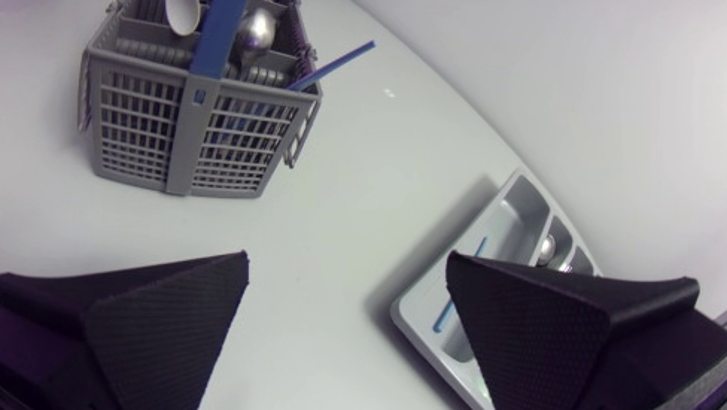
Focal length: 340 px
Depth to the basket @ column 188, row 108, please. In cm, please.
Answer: 17.2 cm
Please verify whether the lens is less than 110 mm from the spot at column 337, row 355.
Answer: no
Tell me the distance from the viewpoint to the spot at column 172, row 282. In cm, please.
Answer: 6.0 cm
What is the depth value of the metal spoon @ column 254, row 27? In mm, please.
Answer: 203 mm
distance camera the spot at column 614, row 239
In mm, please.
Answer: 635 mm
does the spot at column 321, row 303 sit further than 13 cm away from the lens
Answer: yes
